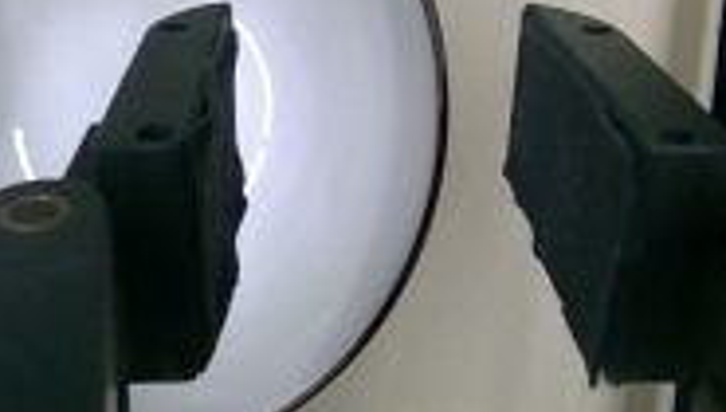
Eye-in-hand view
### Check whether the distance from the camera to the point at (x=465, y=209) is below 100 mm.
No

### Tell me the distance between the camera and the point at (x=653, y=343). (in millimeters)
91

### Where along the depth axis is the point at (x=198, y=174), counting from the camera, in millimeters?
85

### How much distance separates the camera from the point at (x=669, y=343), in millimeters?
91

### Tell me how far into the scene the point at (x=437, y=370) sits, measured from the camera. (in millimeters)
201

